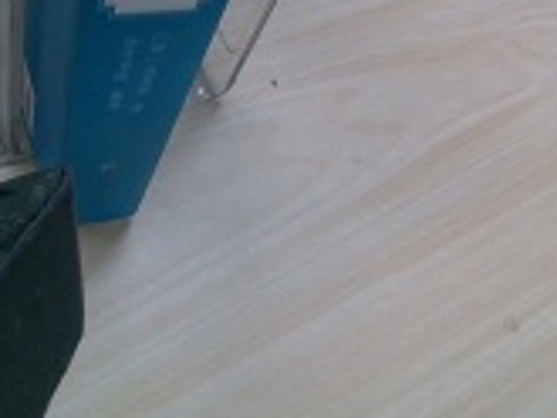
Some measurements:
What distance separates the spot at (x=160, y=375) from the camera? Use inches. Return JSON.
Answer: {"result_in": 9.1}
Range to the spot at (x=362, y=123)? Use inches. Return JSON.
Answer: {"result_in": 11.4}
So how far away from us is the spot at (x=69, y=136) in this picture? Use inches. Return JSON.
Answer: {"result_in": 7.2}
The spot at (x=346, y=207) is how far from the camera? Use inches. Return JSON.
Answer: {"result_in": 10.8}
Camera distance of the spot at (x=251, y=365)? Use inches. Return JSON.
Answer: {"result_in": 9.5}
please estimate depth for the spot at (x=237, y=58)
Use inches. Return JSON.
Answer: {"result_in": 10.2}
